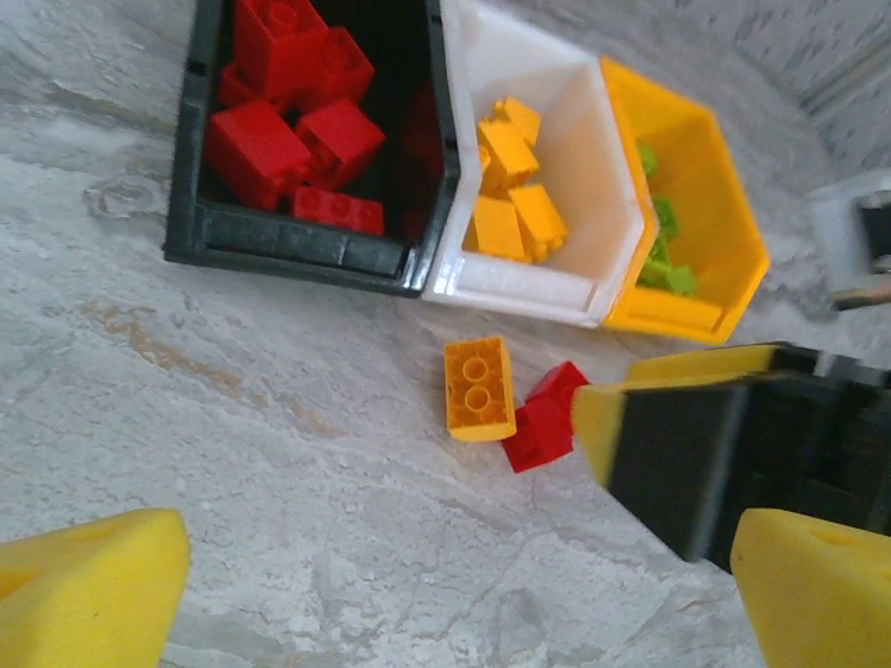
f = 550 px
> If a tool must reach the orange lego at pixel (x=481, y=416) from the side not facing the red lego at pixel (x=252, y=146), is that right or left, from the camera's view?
right
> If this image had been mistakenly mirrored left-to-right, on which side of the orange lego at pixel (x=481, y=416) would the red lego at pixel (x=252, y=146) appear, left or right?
right
